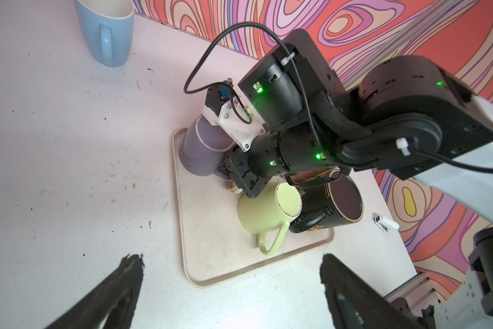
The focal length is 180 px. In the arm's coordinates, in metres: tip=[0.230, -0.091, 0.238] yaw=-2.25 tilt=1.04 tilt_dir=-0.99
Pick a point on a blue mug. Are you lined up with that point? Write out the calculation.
Blue mug: at (115, 18)
Going straight down, the gripper lands at: (158, 268)
Offset right in the picture ≈ -0.134 m
Offset up in the picture ≈ 0.317 m
Picture right, in the arm's axes = (cos(yaw), sin(yaw)) = (cos(-2.25), sin(-2.25)) = (-0.628, -0.778)
Picture up, in the arm's axes = (-sin(yaw), cos(yaw)) = (0.778, -0.628)
Move = offset right × picture right + offset up × picture up = -0.134 × (-0.628, -0.778) + 0.317 × (0.778, -0.628) = (0.331, -0.095) m
Goal = tip + move = (0.230, -0.091) + (0.331, -0.095) = (0.561, -0.186) m
Distance to move = √(0.331² + (-0.095)²) = 0.344 m
Lined up (within 0.02 m)? 0.344 ≥ 0.02, so no
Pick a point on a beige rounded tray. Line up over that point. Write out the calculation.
Beige rounded tray: at (221, 254)
Going straight down, the gripper lands at: (158, 268)
Offset right in the picture ≈ 0.102 m
Offset up in the picture ≈ 0.020 m
Picture right, in the arm's axes = (cos(yaw), sin(yaw)) = (cos(-2.25), sin(-2.25)) = (-0.628, -0.778)
Picture up, in the arm's axes = (-sin(yaw), cos(yaw)) = (0.778, -0.628)
Move = offset right × picture right + offset up × picture up = 0.102 × (-0.628, -0.778) + 0.020 × (0.778, -0.628) = (-0.048, -0.092) m
Goal = tip + move = (0.230, -0.091) + (-0.048, -0.092) = (0.182, -0.183) m
Distance to move = √((-0.048)² + (-0.092)²) = 0.104 m
Lined up already (within 0.02 m)? 0.104 ≥ 0.02, so no
